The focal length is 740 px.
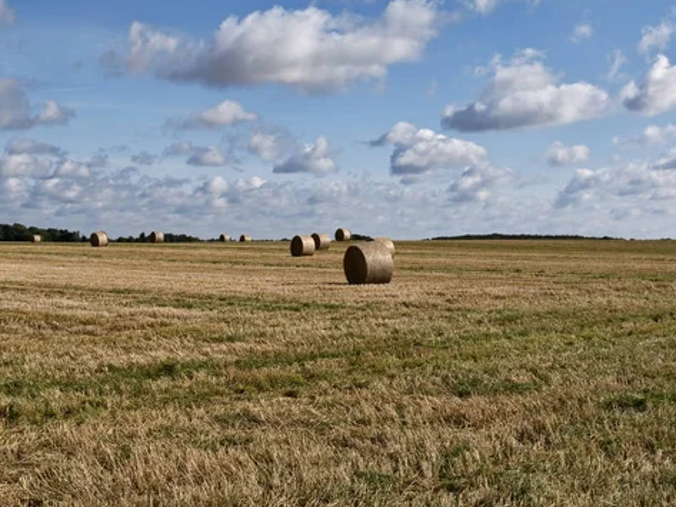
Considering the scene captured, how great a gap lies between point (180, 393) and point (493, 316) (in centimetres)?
883

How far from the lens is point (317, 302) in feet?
62.8

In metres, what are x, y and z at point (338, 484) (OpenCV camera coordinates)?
(0.00, 1.62, 5.20)

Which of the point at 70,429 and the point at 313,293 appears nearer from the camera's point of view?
the point at 70,429

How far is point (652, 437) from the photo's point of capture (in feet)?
20.5

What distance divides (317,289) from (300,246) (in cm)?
2706

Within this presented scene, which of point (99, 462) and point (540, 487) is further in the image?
point (99, 462)

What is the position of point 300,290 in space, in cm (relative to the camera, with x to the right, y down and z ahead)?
(-112, 113, 2260)

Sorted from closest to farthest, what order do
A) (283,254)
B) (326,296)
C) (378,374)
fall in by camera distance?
(378,374) < (326,296) < (283,254)

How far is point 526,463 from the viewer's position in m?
5.65

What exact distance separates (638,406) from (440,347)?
4591mm

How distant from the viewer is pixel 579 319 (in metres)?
15.6

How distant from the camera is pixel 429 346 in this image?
12.1 metres

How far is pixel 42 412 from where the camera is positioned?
799cm

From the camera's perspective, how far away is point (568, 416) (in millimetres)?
7111

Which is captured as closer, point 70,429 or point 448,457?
point 448,457

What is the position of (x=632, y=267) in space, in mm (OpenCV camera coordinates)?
(15148, 742, 37416)

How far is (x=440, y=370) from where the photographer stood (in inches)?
386

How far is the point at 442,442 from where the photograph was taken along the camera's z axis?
6.25 m

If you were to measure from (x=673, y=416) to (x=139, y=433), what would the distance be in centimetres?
503

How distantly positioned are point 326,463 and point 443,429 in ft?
4.72

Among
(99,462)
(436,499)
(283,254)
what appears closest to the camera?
(436,499)

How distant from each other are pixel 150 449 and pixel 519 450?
3.01 meters
